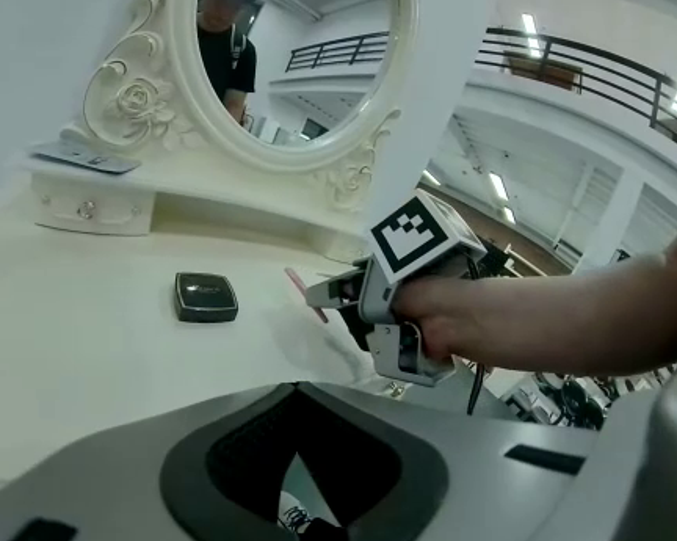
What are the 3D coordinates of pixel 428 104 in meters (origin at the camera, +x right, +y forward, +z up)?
(0.303, 0.662, 0.514)

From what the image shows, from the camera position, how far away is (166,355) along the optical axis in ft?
0.535

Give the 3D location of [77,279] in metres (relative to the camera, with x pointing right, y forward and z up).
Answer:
(-0.265, 0.154, -0.010)

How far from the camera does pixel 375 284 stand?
0.211m

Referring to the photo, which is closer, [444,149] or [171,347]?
[171,347]

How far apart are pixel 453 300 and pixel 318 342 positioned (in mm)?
169

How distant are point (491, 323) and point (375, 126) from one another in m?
0.558

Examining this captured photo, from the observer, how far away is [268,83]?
453.8cm

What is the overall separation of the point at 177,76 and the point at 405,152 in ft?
2.123

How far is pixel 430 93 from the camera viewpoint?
25.10 inches

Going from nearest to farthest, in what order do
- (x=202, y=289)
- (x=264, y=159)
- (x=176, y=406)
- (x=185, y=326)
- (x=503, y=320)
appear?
1. (x=176, y=406)
2. (x=503, y=320)
3. (x=185, y=326)
4. (x=202, y=289)
5. (x=264, y=159)

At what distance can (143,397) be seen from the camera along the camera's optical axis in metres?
0.123

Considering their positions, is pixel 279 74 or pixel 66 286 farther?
pixel 279 74

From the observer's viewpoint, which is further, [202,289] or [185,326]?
[202,289]

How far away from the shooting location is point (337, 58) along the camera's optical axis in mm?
3807

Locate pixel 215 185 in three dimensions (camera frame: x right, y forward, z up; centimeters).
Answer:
(-20.7, 35.8, 14.9)

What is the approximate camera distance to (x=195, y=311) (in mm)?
205

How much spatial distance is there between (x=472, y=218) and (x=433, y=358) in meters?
5.433

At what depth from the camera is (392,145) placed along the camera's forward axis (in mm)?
644

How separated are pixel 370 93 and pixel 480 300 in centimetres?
59.4

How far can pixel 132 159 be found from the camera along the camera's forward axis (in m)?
0.272

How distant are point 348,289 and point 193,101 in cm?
38.3

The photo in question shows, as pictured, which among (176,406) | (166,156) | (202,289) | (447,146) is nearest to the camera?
(176,406)
